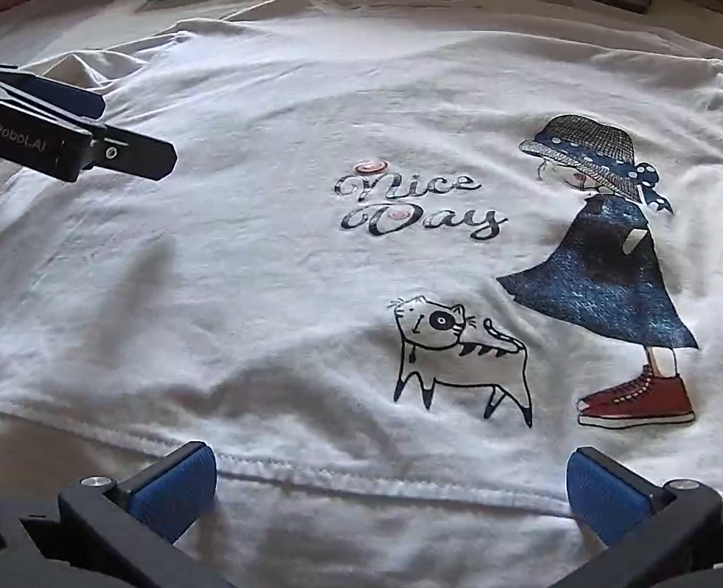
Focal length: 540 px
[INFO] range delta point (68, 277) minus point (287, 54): -0.15 m
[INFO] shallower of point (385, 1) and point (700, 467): Point (700, 467)
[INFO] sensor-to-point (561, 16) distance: 0.40 m
